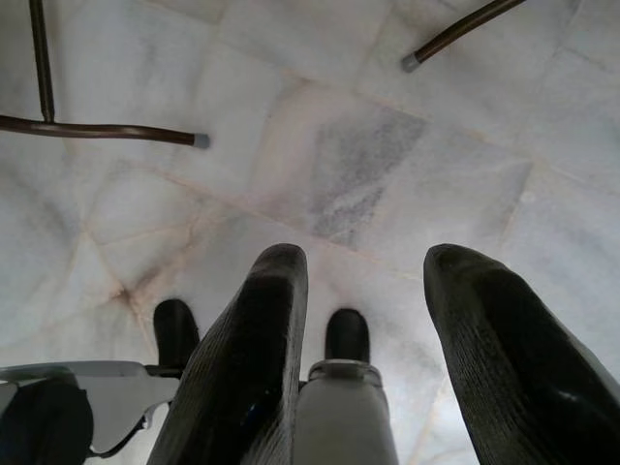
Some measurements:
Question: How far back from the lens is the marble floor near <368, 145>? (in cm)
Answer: About 65.2 centimeters.

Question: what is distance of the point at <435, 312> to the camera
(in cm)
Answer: It's about 9.6 centimeters away.

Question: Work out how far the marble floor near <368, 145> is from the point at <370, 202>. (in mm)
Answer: About 97 millimeters, straight-line.

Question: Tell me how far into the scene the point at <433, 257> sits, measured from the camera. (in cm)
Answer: Somewhere near 9.7 centimeters.

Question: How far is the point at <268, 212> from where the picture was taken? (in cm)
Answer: The depth is 66.3 centimeters.

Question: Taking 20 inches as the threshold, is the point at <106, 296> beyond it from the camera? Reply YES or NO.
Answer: YES

